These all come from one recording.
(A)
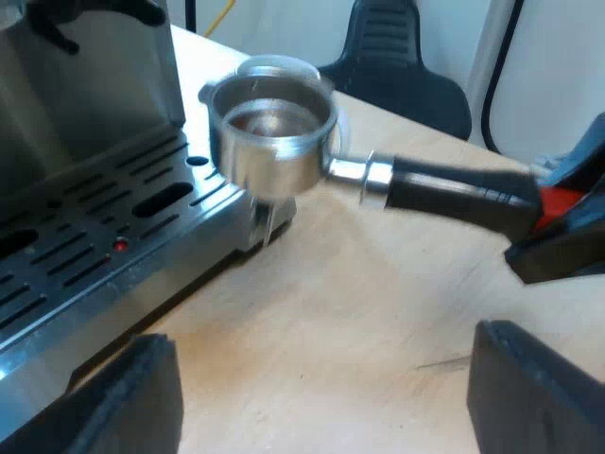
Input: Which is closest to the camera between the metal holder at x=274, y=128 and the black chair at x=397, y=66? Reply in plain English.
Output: It looks like the metal holder is nearer.
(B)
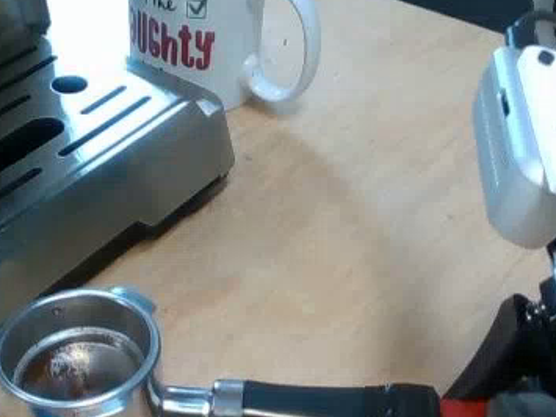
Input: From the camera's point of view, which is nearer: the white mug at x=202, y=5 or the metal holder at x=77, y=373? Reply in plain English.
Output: The metal holder is nearer.
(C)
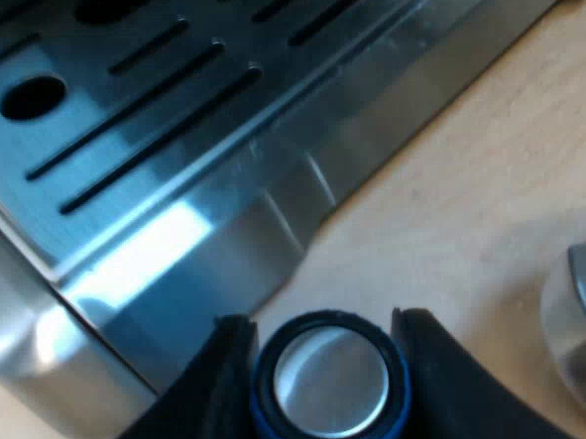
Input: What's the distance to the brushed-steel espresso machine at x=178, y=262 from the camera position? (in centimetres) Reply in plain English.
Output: Roughly 14.4 centimeters.
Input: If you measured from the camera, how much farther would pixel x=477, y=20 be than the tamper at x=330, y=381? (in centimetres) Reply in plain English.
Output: 9.4 centimeters more distance.
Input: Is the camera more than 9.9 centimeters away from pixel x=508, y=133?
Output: Yes.
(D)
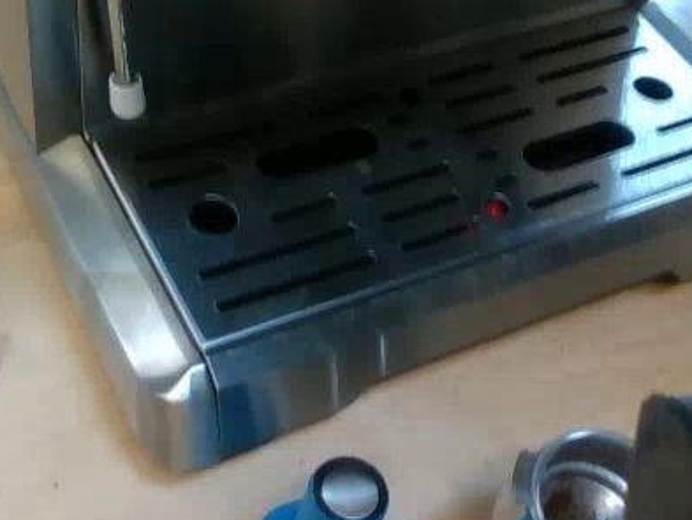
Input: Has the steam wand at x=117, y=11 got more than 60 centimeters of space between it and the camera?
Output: No.
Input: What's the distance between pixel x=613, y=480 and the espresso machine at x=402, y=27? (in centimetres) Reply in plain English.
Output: I'd say 21.1 centimeters.
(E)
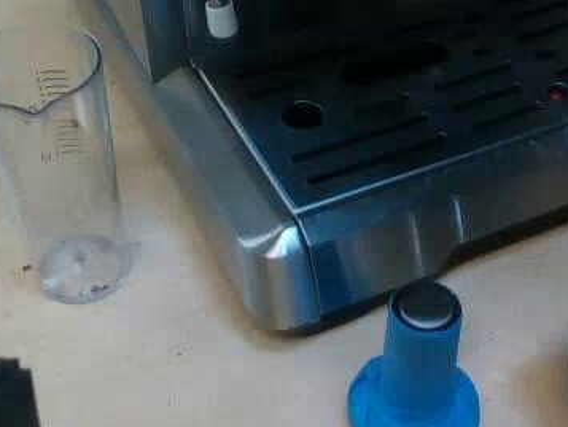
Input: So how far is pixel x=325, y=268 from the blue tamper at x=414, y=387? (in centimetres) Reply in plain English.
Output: 6.4 centimeters or so.
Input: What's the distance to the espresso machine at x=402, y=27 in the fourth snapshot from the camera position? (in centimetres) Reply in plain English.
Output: Approximately 46.9 centimeters.
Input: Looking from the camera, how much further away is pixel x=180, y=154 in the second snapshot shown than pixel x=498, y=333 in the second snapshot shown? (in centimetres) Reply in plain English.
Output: By about 12.1 centimeters.
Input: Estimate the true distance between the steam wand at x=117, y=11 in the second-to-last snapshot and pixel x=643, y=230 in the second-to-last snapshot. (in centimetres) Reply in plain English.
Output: They're about 23.0 centimeters apart.
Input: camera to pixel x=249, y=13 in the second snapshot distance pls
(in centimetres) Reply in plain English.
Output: I'd say 54.9 centimeters.
